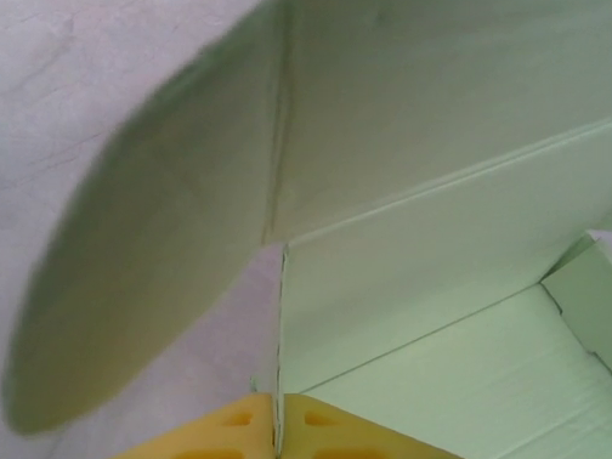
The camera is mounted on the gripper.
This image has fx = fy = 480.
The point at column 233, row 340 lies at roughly 0.20 m from the camera.
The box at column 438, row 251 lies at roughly 0.14 m from the camera.
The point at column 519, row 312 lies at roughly 0.22 m from the camera.
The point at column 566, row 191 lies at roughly 0.15 m from the camera.
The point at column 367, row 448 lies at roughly 0.07 m from the camera.
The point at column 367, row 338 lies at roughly 0.18 m from the camera.
